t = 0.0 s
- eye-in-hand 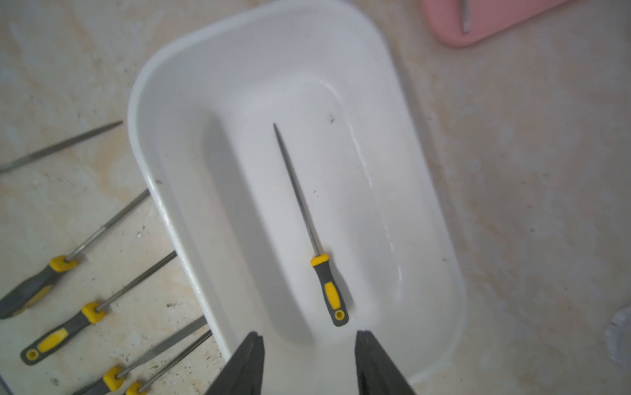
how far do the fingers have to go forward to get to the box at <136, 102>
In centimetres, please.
In the pointing direction, the distance still to close between the jaws and the box at <136, 102> is 7.9 centimetres.

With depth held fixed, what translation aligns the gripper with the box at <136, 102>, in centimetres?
To center the box at <136, 102> on the tool axis, the gripper moves 10.4 centimetres left and 8.0 centimetres up.

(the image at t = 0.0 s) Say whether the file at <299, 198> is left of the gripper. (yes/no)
yes

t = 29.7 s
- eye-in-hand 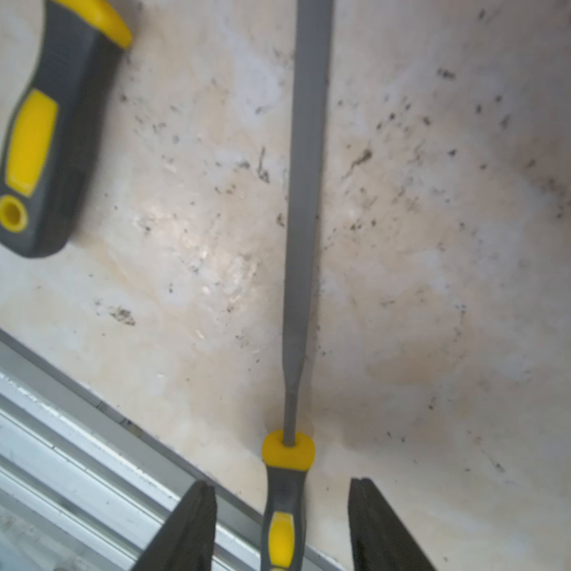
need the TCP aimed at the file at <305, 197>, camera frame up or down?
Going by the hand-eye camera, the hand must shift toward the file at <305, 197> up.

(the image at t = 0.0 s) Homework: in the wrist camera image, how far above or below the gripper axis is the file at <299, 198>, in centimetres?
In the end effector frame, the vertical misalignment between the approach axis and the file at <299, 198> is 0.5 centimetres up.

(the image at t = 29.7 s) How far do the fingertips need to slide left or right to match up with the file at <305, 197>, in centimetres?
Lining my fingers up with the file at <305, 197> takes a sideways move of 0.4 centimetres right.

